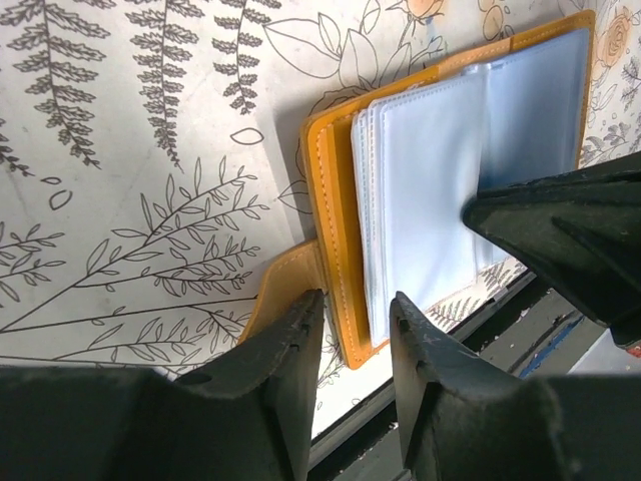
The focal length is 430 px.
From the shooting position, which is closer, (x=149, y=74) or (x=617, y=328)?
(x=149, y=74)

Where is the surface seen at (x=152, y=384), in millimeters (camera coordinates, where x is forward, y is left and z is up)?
(36, 14, -12)

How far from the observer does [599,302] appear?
17.1cm

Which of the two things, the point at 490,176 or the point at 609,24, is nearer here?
the point at 490,176

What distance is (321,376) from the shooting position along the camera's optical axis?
0.169 m

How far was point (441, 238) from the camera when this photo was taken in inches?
6.65

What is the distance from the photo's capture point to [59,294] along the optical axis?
105 millimetres

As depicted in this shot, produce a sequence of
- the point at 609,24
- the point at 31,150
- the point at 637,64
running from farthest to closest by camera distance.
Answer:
the point at 637,64 > the point at 609,24 > the point at 31,150

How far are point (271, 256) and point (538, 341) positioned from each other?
24.3cm

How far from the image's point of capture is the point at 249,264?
0.435ft

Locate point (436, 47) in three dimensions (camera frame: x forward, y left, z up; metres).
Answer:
(0.146, -0.040, 0.067)

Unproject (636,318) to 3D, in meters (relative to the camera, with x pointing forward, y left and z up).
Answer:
(0.162, -0.128, -0.032)

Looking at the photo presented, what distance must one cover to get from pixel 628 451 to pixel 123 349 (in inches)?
4.63

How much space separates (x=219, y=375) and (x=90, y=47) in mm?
71

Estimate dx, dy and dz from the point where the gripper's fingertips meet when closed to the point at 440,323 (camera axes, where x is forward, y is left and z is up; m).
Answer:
(0.060, -0.047, -0.021)

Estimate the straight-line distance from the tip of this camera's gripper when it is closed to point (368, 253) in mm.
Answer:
17

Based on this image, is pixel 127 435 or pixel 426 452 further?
pixel 426 452

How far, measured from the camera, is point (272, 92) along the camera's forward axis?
0.118 meters

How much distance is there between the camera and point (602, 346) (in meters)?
0.396

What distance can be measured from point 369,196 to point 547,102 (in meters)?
0.105

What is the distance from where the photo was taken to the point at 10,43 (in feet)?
0.281

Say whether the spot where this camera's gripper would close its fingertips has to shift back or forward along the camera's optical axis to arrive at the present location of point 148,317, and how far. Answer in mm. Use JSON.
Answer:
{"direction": "back", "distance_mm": 29}

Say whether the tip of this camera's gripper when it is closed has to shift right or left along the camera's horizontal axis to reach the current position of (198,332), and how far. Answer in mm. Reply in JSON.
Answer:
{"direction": "left", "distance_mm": 47}

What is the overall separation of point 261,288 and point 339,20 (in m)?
0.081

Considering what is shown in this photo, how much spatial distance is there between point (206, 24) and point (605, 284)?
0.572 feet

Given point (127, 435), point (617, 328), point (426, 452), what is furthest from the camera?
point (617, 328)

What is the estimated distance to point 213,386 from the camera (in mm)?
70
